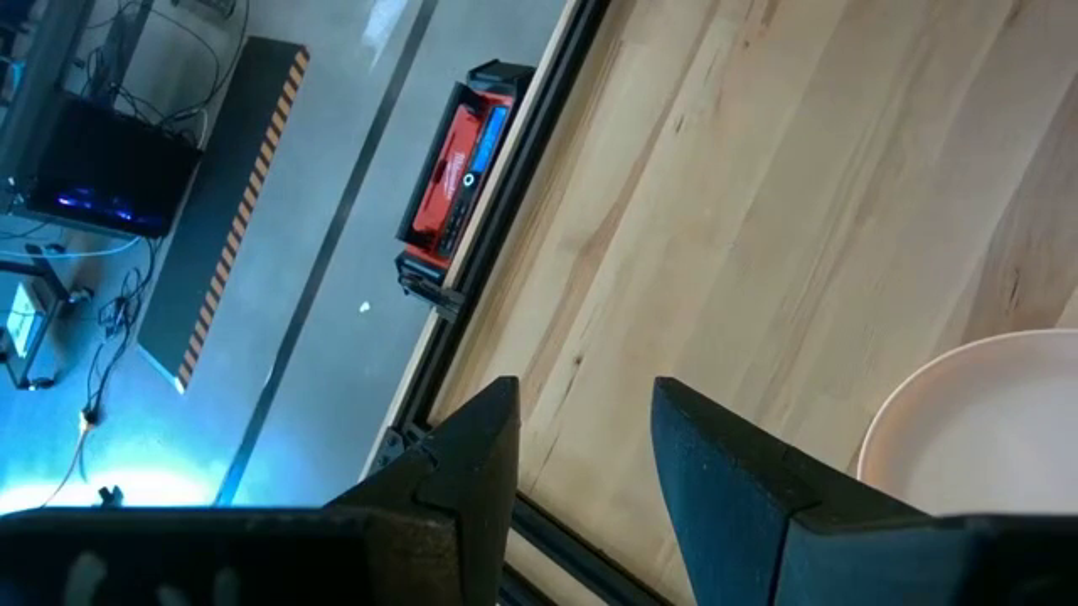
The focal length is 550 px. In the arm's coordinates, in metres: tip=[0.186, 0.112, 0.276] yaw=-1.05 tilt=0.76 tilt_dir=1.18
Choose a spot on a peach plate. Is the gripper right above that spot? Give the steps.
Peach plate: pixel (994, 441)
Going straight down, the gripper lands at: (786, 424)
Gap right in the image ~ 0.107 m
Gap up in the image ~ -0.011 m
Image right, in the arm's axes = (cos(yaw), sin(yaw)) = (cos(-1.05), sin(-1.05)) = (0.498, -0.867)
Image up, in the arm's axes = (-sin(yaw), cos(yaw)) = (0.867, 0.498)
Move = gap right * image right + gap up * image up = 0.107 * (0.498, -0.867) + (-0.011) * (0.867, 0.498) = (0.044, -0.098) m
Target = tip + move = (0.186, 0.112) + (0.044, -0.098) = (0.230, 0.014) m
Length of the move = sqrt(0.044**2 + (-0.098)**2) = 0.107 m
Lined up (within 0.02 m)? 0.107 >= 0.02, so no
